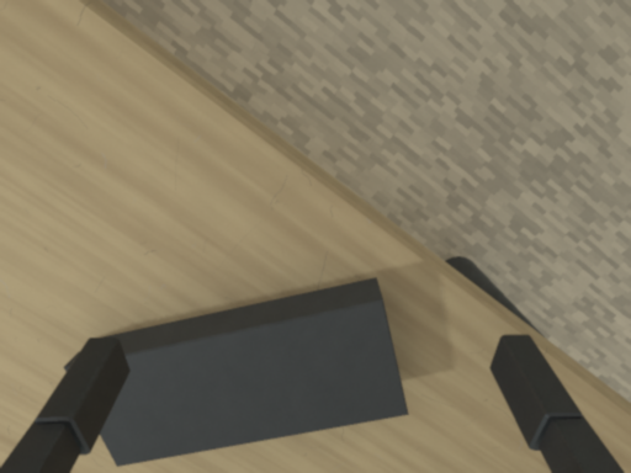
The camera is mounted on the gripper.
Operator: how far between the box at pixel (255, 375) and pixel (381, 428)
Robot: 0.084 m
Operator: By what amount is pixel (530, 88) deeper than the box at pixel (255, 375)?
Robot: 0.550 m
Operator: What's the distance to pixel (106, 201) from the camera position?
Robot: 0.173 m
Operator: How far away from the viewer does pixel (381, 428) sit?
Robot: 0.209 m
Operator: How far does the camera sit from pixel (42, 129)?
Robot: 0.164 m
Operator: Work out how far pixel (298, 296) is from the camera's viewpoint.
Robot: 0.182 m
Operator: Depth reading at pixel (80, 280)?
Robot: 0.186 m
